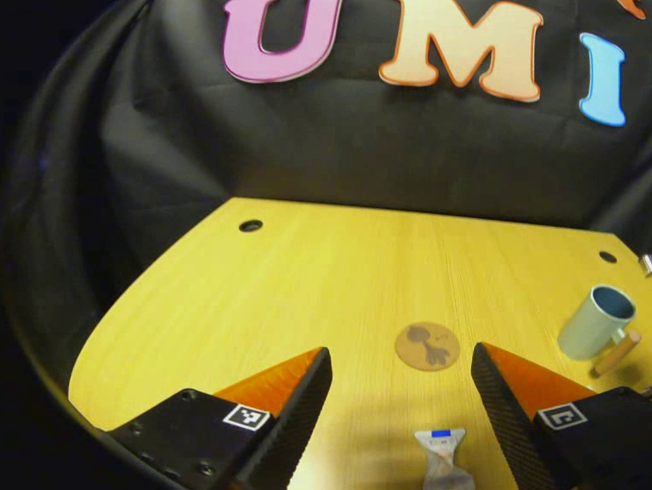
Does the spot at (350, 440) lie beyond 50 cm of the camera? No.
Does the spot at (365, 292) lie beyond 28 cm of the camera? Yes.
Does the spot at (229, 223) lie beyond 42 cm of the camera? Yes.
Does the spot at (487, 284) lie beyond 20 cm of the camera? Yes.
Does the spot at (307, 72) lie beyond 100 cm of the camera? No.
